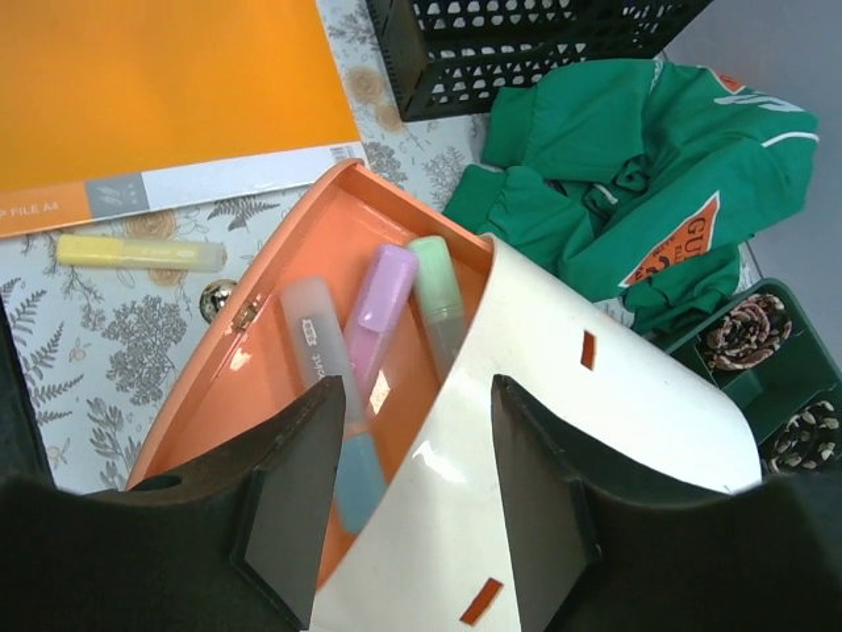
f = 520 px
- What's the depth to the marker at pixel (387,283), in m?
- about 0.258 m
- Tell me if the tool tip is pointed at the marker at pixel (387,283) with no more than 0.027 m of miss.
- no
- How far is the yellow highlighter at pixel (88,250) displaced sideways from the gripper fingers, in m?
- left by 0.252 m
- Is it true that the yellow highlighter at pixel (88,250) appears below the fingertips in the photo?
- no
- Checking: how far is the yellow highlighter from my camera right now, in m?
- about 0.389 m
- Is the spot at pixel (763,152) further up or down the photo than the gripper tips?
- up
